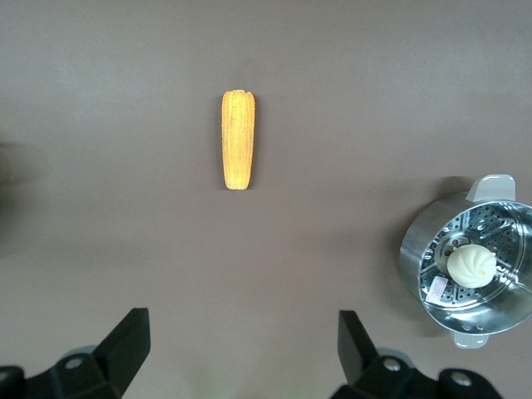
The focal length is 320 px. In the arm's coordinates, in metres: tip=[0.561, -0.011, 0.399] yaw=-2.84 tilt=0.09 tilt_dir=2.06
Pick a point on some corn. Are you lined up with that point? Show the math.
Corn: at (237, 101)
Where the gripper would land: (255, 187)
Gap right in the picture: about -0.025 m
Gap up in the picture: about 0.139 m
Picture right, in the arm's axes = (cos(yaw), sin(yaw)) = (cos(-2.84), sin(-2.84)) = (-0.955, -0.297)
Picture up, in the arm's axes = (-sin(yaw), cos(yaw)) = (0.297, -0.955)
Move = gap right * picture right + gap up * picture up = -0.025 * (-0.955, -0.297) + 0.139 * (0.297, -0.955) = (0.065, -0.125) m
New position = tip + move = (0.561, -0.011) + (0.065, -0.125) = (0.626, -0.136) m
Length of the move = sqrt(0.065^2 + (-0.125)^2) = 0.141 m
Lined up (within 0.02 m)? 0.141 >= 0.02, so no
